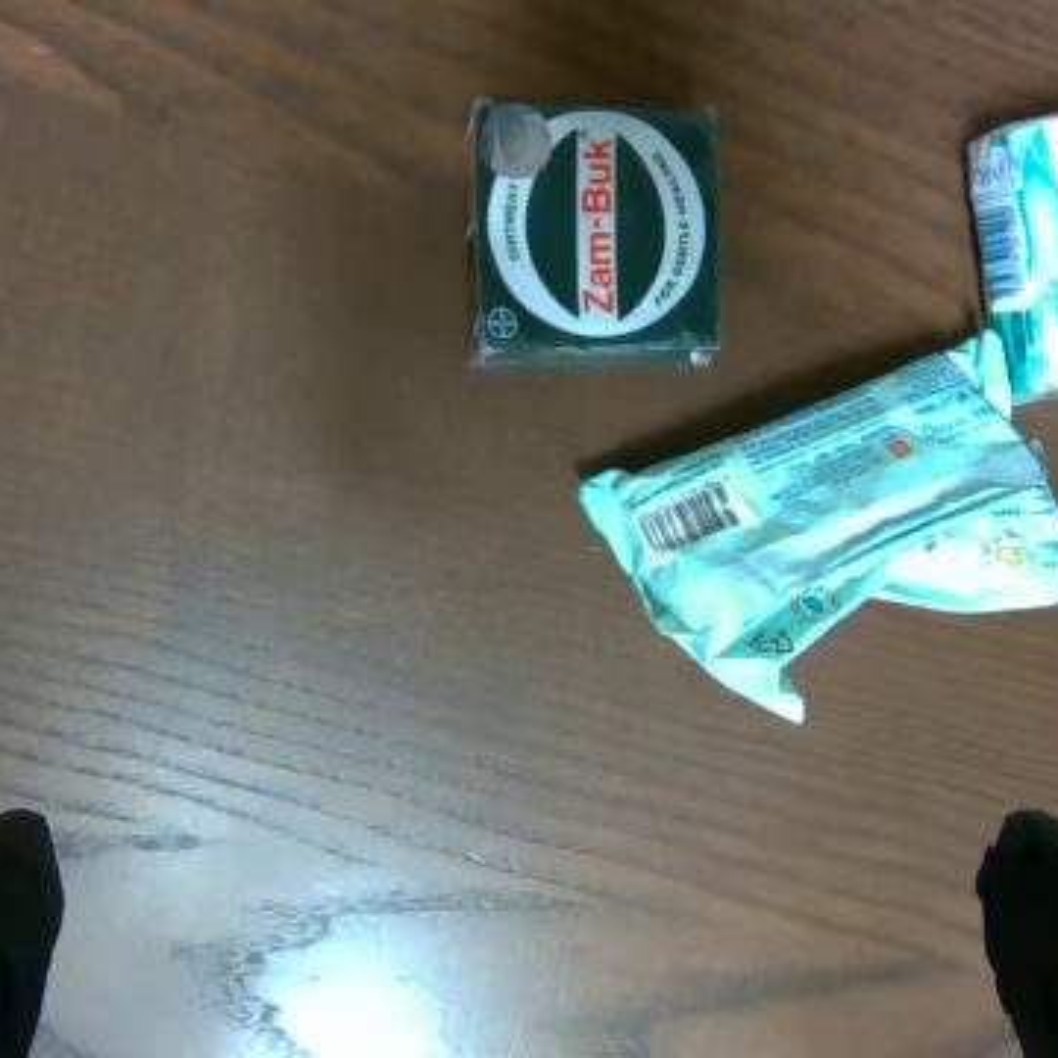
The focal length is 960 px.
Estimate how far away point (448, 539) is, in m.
0.26
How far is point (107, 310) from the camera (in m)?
0.25
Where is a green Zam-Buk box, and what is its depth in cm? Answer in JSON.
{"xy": [598, 174], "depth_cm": 23.8}
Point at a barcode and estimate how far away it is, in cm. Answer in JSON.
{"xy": [695, 515], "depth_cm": 24.4}
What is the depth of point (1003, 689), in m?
0.28
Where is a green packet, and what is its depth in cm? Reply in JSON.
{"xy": [871, 501], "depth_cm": 24.0}
